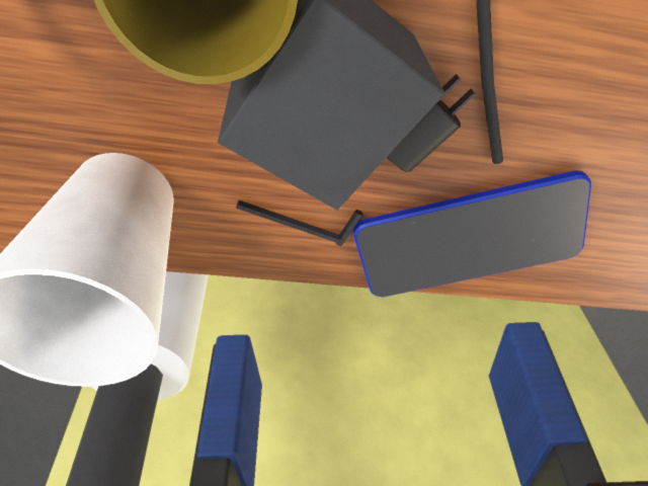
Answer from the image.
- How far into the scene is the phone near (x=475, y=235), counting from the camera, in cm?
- 34.0 centimetres
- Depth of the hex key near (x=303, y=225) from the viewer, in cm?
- 33.3 centimetres
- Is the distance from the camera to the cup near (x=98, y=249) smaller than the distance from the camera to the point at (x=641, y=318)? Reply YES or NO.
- YES
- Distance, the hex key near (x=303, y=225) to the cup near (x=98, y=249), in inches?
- 5.6 inches
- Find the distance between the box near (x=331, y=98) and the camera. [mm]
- 201 millimetres
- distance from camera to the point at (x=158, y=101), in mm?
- 275 millimetres
